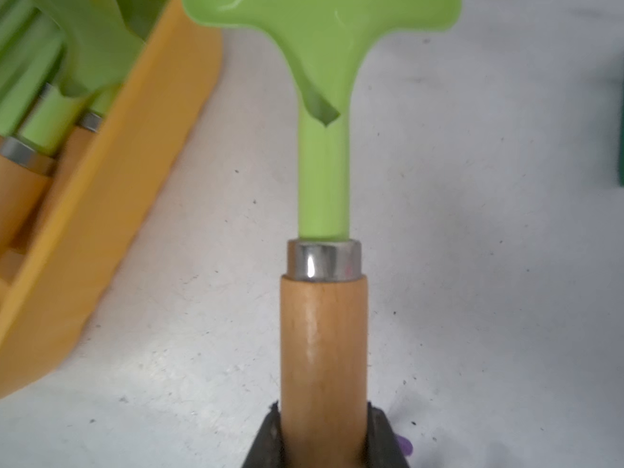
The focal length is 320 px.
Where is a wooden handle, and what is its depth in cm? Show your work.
Pixel: (323, 310)
Opposite edges: (281, 404), (366, 404)
Span in pixels = 366 − 281 = 85 px
Actual span ≈ 2.0 cm
Distance = focal length × actual span ÷ span in pixels = 320 × 2.0 ÷ 85 = 7.5 cm
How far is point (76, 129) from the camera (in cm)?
15.4
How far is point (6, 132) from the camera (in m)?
0.148
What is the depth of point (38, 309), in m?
0.123
